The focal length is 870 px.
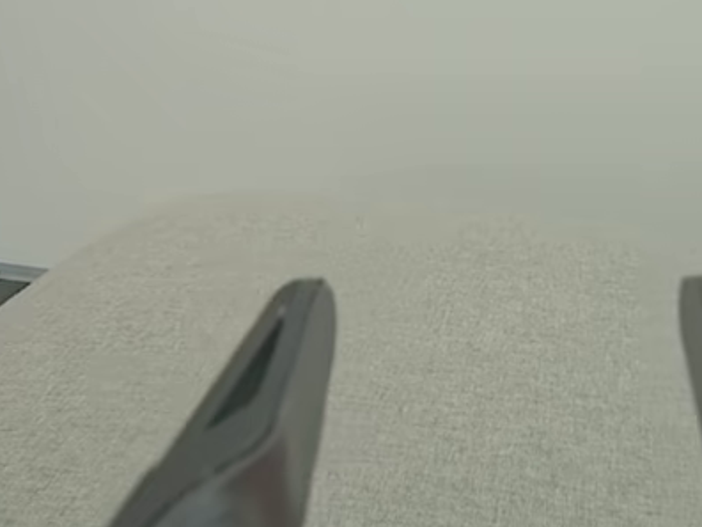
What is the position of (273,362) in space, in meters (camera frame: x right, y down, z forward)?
(-0.007, 0.010, 0.092)

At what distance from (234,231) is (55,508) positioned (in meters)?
0.214

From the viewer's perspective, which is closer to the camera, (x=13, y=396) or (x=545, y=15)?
(x=13, y=396)

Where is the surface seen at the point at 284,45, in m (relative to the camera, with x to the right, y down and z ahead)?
(-0.060, -0.208, 0.846)

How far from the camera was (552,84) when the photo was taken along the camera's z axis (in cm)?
78.7

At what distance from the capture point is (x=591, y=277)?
1.387 feet

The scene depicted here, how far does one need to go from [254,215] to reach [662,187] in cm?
45.6

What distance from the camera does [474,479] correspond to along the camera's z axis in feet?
0.962

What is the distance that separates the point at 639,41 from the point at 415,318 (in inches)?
18.92

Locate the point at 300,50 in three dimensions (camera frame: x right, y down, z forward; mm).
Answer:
(-46, -203, 844)

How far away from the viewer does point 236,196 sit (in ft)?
1.756

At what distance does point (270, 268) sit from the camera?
1.461ft

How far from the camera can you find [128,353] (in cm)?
37.9

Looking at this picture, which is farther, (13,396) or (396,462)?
(13,396)

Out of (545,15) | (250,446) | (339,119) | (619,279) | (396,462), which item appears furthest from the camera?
(339,119)

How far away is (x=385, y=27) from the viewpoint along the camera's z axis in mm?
810

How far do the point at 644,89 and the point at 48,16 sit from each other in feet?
1.893

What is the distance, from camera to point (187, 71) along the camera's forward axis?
34.90 inches

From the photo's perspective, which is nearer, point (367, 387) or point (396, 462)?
point (396, 462)

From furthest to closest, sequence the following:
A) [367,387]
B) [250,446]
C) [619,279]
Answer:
1. [619,279]
2. [367,387]
3. [250,446]

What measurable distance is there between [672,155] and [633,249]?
0.370 meters

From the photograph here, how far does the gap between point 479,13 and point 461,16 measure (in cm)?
1.7

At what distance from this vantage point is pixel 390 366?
356 millimetres
